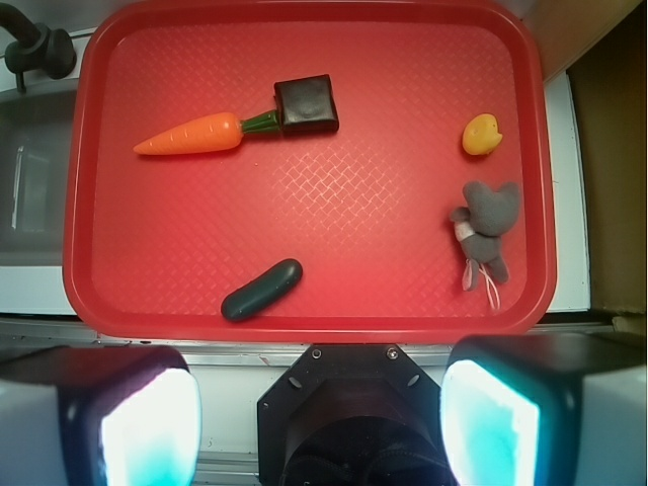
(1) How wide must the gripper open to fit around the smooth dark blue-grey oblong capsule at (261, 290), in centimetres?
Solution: 2.4 cm
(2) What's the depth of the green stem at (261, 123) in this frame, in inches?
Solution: 11.5 in
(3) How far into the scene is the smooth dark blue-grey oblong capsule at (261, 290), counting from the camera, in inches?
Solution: 10.9 in
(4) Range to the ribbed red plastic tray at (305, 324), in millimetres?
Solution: 283 mm
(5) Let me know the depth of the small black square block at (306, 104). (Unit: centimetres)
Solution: 28.8 cm
